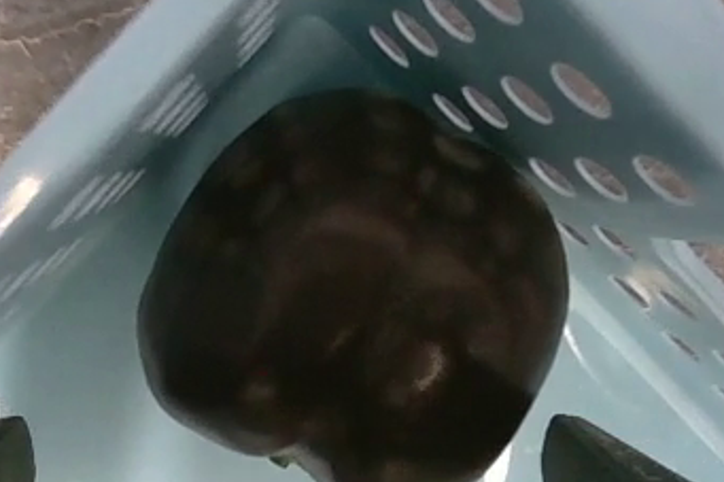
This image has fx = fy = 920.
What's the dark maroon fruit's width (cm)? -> My estimate is 5.8 centimeters.
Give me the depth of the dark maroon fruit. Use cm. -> Its depth is about 12.4 centimeters.
